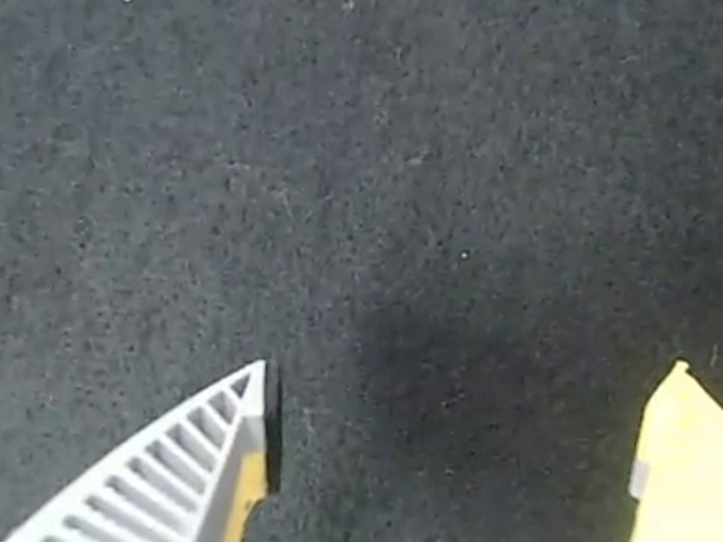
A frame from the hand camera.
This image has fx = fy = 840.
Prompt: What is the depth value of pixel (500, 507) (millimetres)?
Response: 150 mm

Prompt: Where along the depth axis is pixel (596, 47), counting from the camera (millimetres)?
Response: 147 mm

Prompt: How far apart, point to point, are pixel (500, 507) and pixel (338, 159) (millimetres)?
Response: 68 mm

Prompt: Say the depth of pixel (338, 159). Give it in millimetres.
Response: 149 mm

